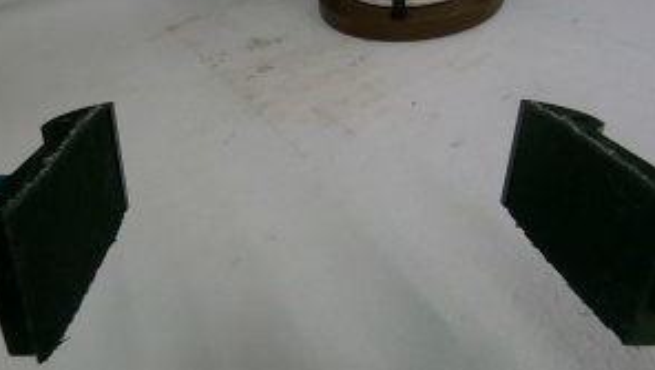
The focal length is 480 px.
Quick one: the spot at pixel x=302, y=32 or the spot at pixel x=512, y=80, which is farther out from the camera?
the spot at pixel x=302, y=32
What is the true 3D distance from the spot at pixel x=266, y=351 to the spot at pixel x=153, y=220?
roughly 0.071 m
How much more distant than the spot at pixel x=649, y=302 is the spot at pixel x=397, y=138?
roughly 0.122 m
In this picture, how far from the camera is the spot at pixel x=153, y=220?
roughly 0.176 m
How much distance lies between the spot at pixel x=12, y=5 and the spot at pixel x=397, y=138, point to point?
roughly 0.388 m
